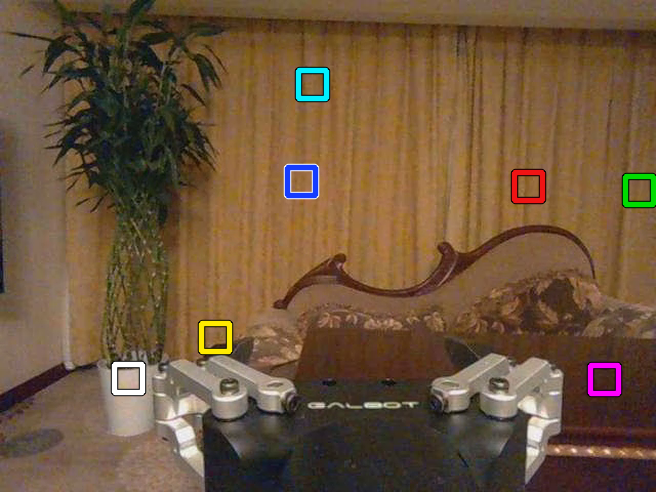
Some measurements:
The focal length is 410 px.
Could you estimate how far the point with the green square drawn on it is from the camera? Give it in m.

2.63 metres

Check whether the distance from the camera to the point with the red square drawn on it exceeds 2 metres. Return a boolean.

true

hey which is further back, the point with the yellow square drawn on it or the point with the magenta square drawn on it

the point with the yellow square drawn on it

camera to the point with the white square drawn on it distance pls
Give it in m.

1.90 metres

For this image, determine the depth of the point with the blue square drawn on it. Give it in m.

2.61 metres

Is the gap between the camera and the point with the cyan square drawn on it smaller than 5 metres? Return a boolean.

true

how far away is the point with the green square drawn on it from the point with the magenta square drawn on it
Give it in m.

2.56 metres

